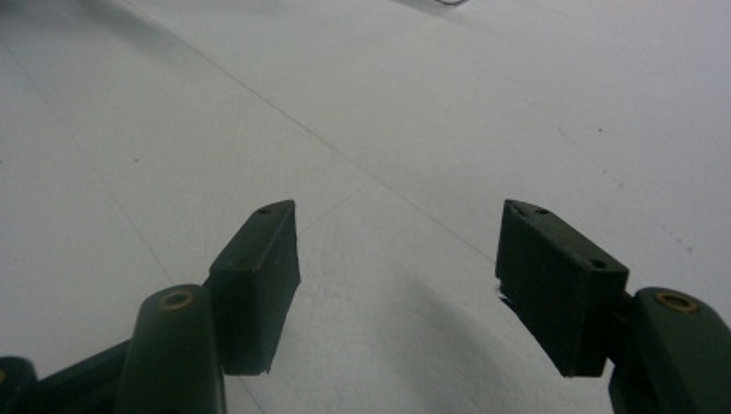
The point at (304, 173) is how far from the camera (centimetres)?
17.8 cm

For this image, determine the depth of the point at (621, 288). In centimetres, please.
6.8 cm

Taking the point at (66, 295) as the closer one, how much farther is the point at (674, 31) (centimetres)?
9.4 cm

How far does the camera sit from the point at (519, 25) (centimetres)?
25.4 cm

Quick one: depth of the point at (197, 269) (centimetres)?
14.8 cm

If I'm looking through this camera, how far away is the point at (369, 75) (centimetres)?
22.6 cm

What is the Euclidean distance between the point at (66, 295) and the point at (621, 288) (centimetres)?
18.0 cm

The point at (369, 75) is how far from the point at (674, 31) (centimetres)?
19.8 cm

